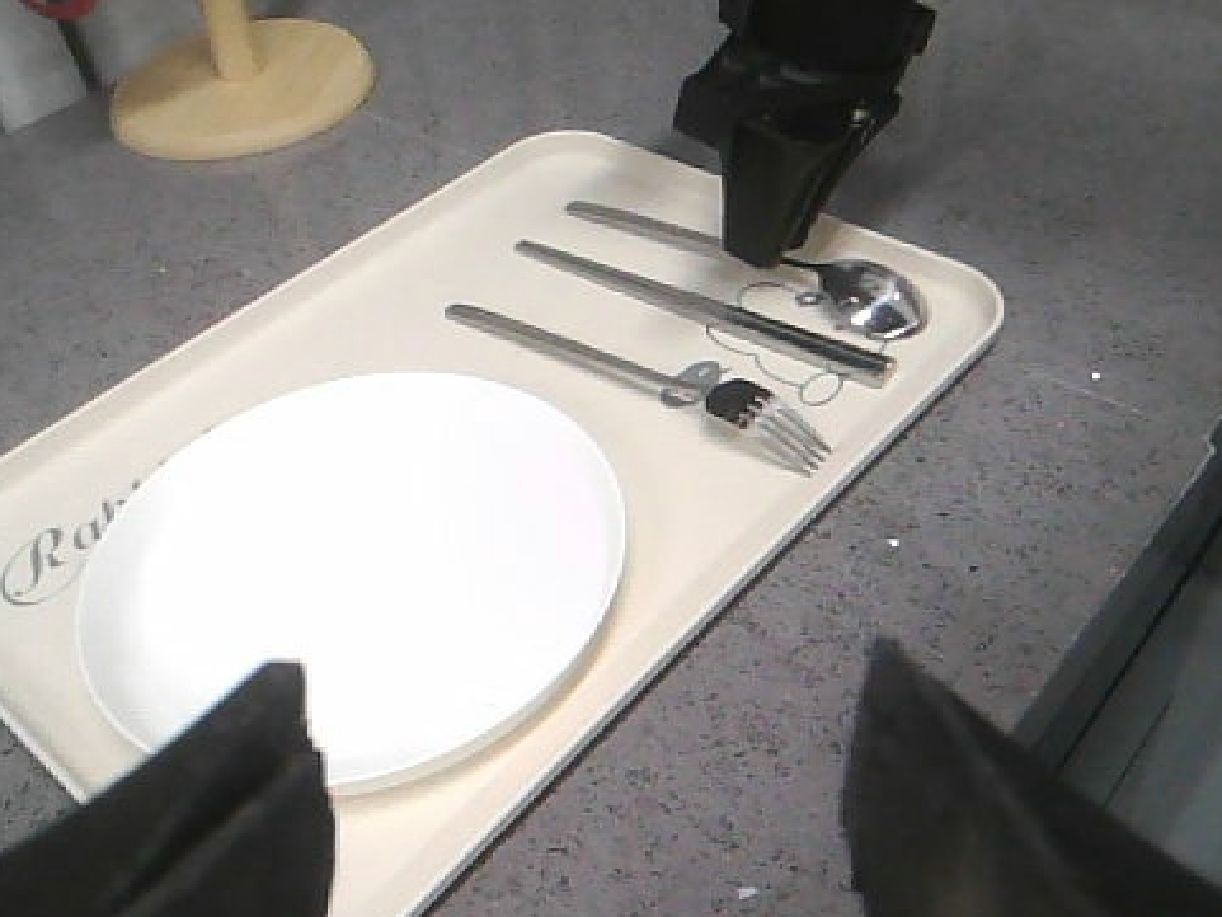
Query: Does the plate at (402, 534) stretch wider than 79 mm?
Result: yes
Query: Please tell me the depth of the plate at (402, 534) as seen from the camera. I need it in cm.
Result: about 44.7 cm
